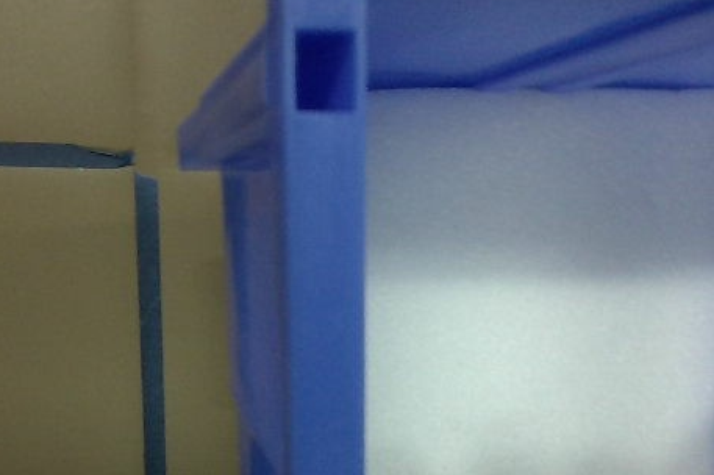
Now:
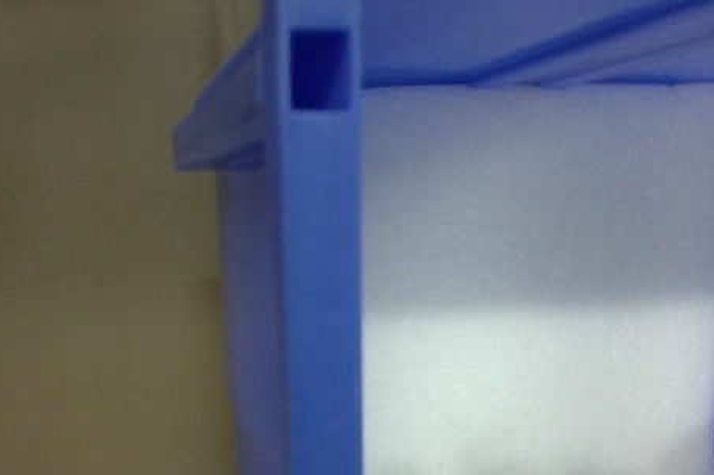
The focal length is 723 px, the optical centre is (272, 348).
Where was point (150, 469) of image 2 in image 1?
[23, 60]
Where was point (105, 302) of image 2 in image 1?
out of view
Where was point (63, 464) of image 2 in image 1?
out of view
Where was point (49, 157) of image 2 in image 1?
out of view
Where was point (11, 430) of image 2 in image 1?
out of view
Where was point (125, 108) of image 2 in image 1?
out of view
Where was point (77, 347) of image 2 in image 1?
out of view
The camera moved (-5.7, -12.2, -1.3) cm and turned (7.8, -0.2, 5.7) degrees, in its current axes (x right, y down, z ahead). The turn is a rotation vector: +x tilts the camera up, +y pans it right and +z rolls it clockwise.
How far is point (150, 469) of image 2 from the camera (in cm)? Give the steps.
In image 1: (23, 60)
Lens distortion: small
With the camera's turn undone = (23, 60) rotated by (-7.8, 0.2, -5.7) degrees = (14, 193)
Shift in y = 193 - 469 = -276 px
Pixels from centre = 193 - 348 = -155 px
Depth = (focal length * move down - pixels from centre * move ahead) / shift = (723 * (-12.2) - (-155) * (-1.3)) / (-276) = (-8820.6 - 201.5) / (-276) = -9022.1 / (-276) = 32.7 cm
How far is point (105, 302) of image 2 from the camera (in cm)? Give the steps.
In image 1: out of view, so can't triangulate
Depth by eye ~ 31.8 cm
